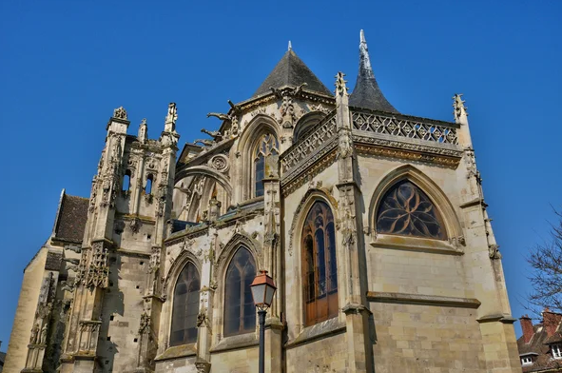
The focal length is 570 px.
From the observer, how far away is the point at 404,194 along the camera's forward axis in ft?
42.1

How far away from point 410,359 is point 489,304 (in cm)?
215

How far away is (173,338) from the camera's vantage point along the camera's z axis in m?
16.6

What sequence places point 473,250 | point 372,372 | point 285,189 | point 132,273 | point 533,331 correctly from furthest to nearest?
point 533,331 → point 132,273 → point 285,189 → point 473,250 → point 372,372

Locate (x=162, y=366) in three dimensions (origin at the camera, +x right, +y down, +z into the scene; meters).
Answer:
(-3.38, 5.12, 16.25)

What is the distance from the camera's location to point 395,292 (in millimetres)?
11444

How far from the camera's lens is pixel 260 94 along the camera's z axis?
22.6 m

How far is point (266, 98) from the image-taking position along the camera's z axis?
71.9 ft

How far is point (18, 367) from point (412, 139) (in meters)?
18.9

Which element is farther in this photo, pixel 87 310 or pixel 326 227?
pixel 87 310

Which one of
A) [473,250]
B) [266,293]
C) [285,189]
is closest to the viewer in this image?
[266,293]

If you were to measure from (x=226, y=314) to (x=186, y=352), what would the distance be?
5.46 feet

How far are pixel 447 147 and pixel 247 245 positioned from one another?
5.83 meters

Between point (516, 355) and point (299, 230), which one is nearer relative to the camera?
point (516, 355)

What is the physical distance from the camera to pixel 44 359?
2128 centimetres

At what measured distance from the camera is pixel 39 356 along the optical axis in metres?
20.9

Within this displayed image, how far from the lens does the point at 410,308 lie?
37.3ft

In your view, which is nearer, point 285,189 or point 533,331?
point 285,189

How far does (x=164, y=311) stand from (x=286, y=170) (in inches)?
235

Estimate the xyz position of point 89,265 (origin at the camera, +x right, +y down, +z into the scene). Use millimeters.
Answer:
(-5869, 2438, 17554)

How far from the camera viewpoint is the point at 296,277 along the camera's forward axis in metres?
13.2

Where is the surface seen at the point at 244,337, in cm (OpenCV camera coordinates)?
(-92, 384, 1458)

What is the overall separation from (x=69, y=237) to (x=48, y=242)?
98 cm
